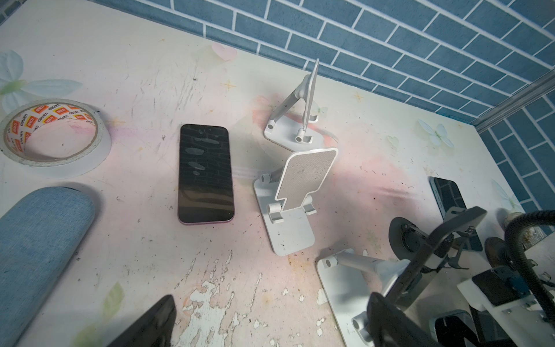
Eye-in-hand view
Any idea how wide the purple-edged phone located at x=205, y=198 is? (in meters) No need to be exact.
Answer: That'd be about 0.07 m.
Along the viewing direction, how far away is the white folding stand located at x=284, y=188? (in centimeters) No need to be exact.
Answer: Roughly 23 cm.
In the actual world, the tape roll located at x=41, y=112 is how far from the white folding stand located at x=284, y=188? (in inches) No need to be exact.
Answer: roughly 12 in
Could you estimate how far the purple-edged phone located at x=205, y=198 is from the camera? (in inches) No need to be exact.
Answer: It's roughly 10 in from the lens.
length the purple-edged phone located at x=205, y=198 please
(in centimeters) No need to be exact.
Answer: 15 cm.
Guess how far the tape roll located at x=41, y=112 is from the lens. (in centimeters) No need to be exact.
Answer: Its depth is about 24 cm.
